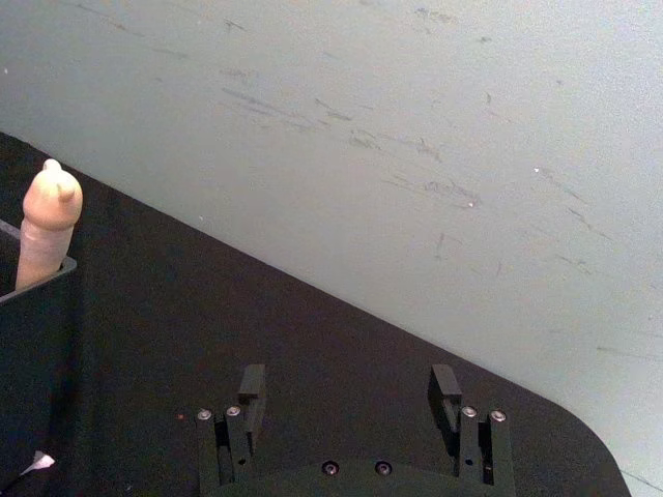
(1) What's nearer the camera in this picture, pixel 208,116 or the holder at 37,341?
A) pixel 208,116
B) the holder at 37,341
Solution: B
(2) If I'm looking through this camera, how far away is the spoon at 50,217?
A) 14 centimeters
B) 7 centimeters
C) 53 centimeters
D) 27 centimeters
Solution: A
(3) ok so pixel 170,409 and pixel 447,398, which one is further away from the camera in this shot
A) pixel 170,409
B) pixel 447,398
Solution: A
